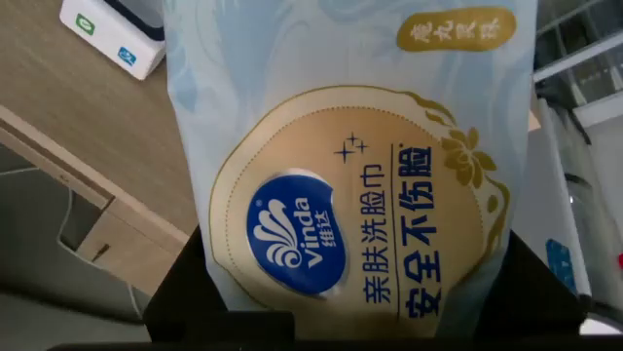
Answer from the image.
Operator: Camera distance of the point at <128, 76>? A rough figure will do.
Robot: Around 37 centimetres.
Operator: Are the camera and the point at <33, 97> separated by more than 50 centimetres? Return a boolean.
Robot: False
Operator: From where this photo was taken, how far away is the point at <70, 58>? A rough figure will do.
Robot: Around 34 centimetres.
Operator: depth of the point at <122, 151>
A rough figure will do.
Robot: Around 35 centimetres.
Operator: Has the point at <135, 90> got more than 91 centimetres of space between it and the camera? Return a boolean.
Robot: False
